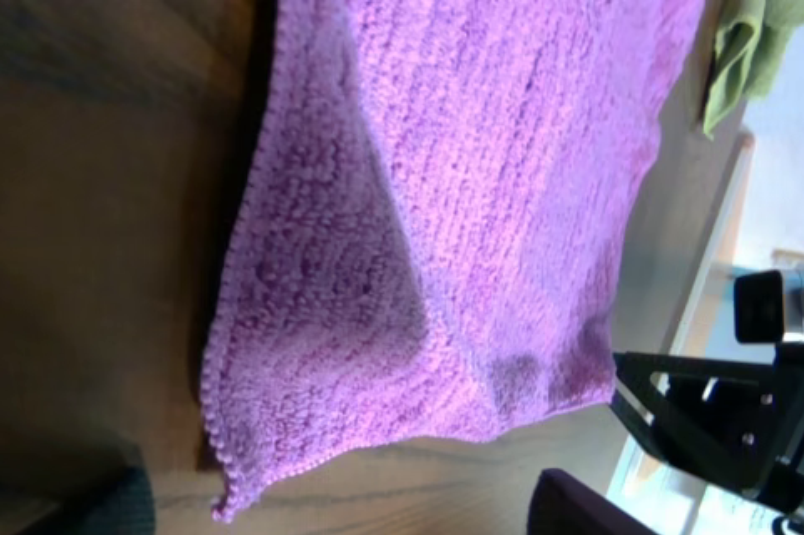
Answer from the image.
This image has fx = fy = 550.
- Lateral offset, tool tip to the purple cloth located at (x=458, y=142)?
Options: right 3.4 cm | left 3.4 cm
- right 3.4 cm
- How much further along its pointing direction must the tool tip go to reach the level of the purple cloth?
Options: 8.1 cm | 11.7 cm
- 8.1 cm
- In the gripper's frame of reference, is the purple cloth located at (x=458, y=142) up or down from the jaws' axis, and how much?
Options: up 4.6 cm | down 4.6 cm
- up 4.6 cm
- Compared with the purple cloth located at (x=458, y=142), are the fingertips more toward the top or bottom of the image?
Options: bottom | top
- bottom
